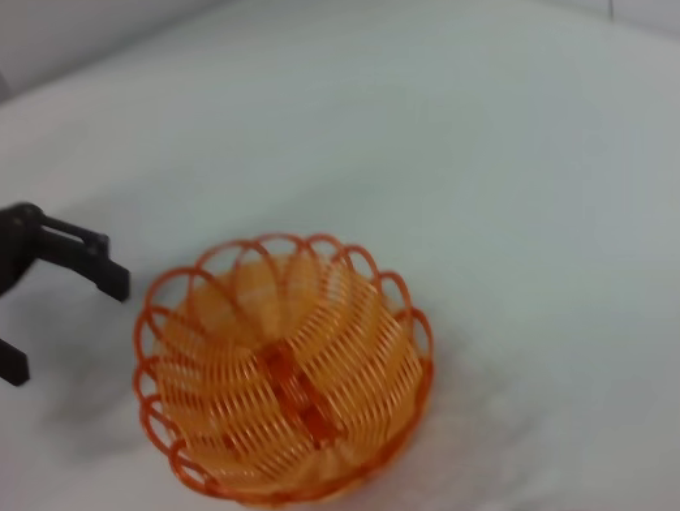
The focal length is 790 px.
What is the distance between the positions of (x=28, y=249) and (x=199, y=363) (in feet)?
0.359

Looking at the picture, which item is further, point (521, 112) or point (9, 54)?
point (9, 54)

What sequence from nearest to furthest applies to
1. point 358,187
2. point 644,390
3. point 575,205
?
point 644,390
point 575,205
point 358,187

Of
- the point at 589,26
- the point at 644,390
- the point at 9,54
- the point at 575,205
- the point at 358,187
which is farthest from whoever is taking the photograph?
the point at 9,54

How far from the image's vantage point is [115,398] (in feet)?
1.335

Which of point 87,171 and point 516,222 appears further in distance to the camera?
point 87,171

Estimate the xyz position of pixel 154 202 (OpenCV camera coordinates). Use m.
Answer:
(-0.128, -0.036, 0.553)

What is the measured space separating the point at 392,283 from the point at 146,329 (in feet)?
0.416

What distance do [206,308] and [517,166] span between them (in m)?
0.201

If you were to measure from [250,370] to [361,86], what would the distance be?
0.971ft

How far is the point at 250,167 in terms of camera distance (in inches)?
21.81

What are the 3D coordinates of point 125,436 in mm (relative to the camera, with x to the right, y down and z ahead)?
(-103, 87, 384)

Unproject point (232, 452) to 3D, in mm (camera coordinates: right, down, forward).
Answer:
(-46, 84, 338)

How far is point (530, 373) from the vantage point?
342mm

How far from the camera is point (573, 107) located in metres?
0.500

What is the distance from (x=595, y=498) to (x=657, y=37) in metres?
0.367

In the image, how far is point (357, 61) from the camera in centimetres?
64.1

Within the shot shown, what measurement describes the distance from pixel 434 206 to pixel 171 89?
33.7cm

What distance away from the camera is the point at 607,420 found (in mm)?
313

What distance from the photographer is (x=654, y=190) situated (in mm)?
414

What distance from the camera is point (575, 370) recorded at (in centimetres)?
33.7

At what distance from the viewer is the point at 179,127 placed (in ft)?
2.090
